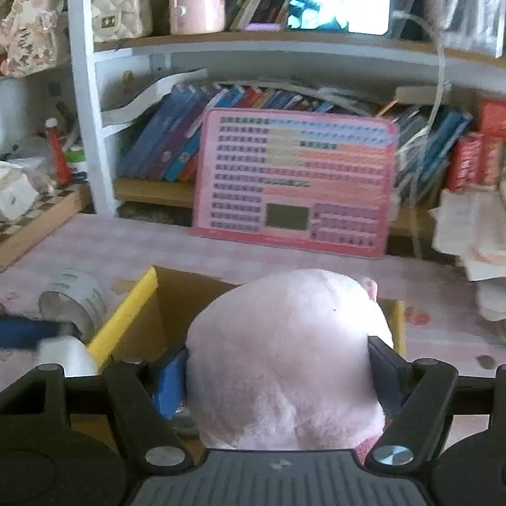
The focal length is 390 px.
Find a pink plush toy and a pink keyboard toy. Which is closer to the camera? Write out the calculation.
Pink plush toy: pixel (286, 356), depth ≈ 10.8 cm
Pink keyboard toy: pixel (296, 180), depth ≈ 60.1 cm
Depths: 10.8 < 60.1
Closer: pink plush toy
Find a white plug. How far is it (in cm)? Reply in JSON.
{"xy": [65, 356], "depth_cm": 15.7}
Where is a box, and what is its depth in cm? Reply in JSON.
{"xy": [125, 315], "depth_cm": 32.0}
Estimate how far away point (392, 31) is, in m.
0.464
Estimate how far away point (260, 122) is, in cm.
60.0
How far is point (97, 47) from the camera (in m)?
0.556
